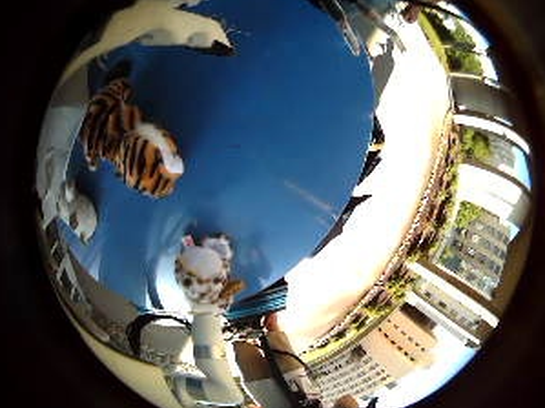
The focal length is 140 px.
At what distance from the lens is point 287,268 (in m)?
0.321

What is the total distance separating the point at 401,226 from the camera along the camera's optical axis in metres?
2.694

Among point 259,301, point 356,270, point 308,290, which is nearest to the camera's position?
point 259,301

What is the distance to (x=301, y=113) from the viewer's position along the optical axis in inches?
7.67

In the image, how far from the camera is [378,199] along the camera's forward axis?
6.397 feet

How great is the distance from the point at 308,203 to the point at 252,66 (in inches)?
10.22

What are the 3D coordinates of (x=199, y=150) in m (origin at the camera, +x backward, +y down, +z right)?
(-0.173, -0.073, -0.105)

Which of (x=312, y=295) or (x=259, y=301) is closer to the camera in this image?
(x=259, y=301)

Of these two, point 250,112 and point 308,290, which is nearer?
point 250,112

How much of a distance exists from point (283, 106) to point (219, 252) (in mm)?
261

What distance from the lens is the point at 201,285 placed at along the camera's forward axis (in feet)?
0.548

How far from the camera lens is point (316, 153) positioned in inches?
9.08

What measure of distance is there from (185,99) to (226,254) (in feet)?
0.814

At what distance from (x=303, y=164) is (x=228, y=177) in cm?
12.8

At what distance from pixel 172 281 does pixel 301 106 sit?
1.385ft

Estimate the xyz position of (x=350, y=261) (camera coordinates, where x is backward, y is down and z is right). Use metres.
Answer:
(-2.239, 1.098, 1.421)

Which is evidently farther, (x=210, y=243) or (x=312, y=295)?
(x=312, y=295)

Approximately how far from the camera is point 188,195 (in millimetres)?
191

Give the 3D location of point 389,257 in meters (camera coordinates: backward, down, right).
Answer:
(-2.986, 1.638, 3.248)

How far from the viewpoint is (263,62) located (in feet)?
0.475

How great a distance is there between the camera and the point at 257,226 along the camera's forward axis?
249mm

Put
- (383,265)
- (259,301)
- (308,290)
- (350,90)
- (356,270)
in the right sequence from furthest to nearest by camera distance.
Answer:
1. (383,265)
2. (356,270)
3. (308,290)
4. (259,301)
5. (350,90)

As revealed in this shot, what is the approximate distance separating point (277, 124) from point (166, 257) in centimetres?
30.7
